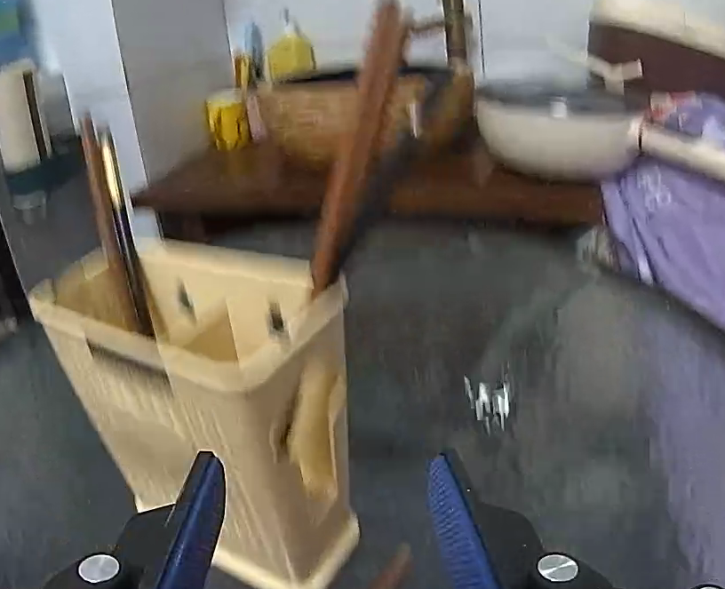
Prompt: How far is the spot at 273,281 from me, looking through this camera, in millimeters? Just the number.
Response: 238

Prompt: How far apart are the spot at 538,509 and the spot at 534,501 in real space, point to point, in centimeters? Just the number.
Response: 0.6

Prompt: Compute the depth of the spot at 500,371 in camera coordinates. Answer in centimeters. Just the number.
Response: 41.0

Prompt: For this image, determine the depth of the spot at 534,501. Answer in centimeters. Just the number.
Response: 29.8

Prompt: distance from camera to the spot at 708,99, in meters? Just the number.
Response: 0.745

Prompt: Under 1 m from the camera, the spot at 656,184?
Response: yes

